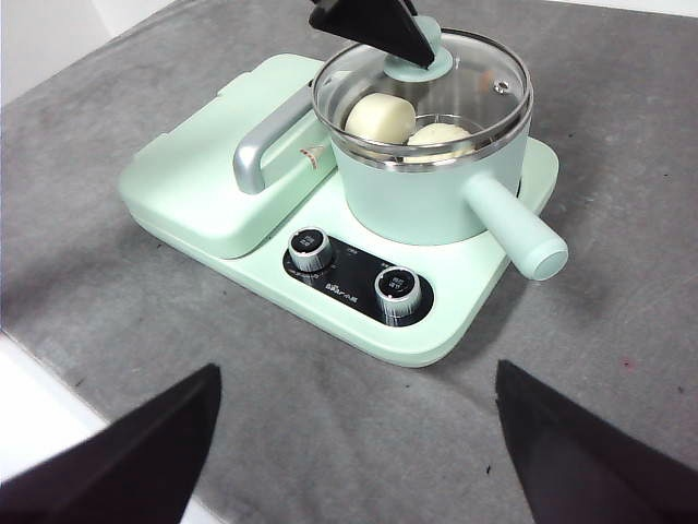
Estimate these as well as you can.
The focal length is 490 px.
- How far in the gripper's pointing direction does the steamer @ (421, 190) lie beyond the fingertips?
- roughly 9.4 inches
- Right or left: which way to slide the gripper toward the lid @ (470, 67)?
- right
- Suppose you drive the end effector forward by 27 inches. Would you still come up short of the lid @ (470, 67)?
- no
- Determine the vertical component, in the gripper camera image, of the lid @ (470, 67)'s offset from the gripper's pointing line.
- up 2.9 inches
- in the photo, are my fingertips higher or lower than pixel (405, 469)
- higher
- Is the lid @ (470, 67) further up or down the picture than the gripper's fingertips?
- up
